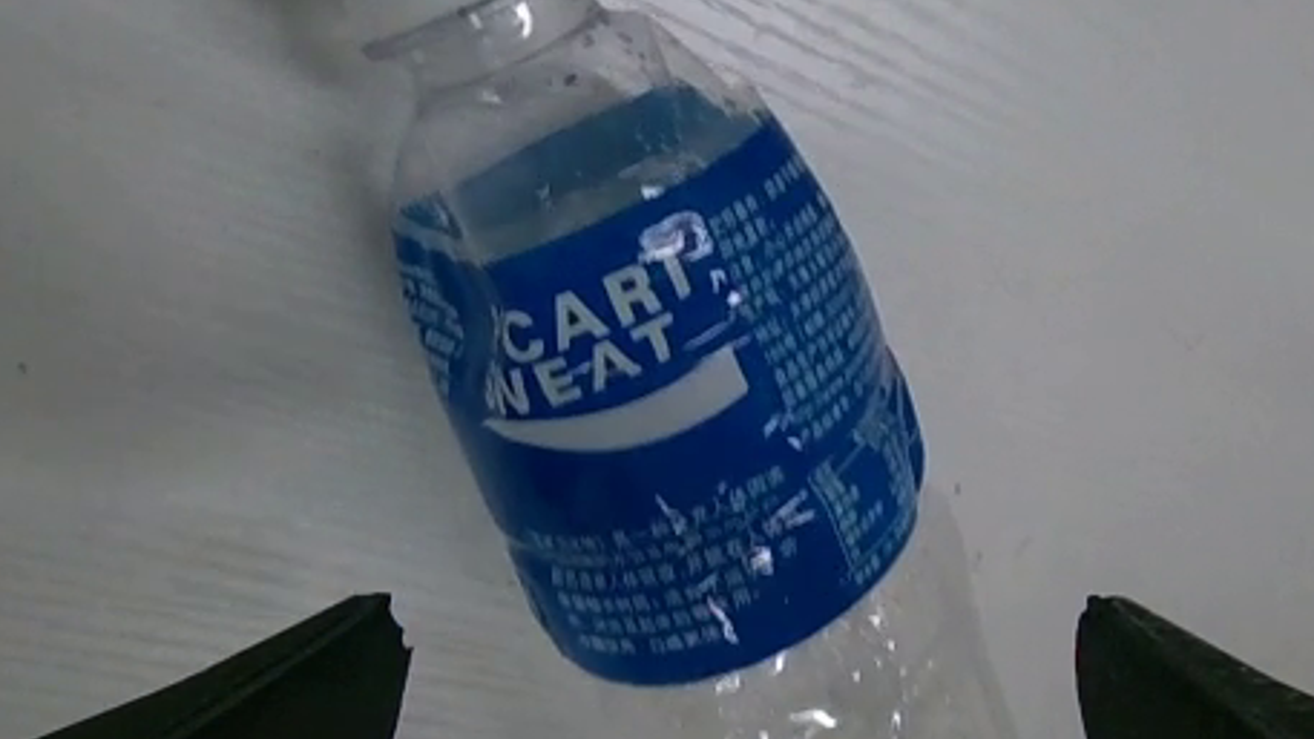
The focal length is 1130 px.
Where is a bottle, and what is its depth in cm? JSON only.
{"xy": [671, 383], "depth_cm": 13.3}
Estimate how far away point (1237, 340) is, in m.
0.26
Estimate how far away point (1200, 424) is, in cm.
26.0
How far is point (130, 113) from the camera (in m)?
0.15
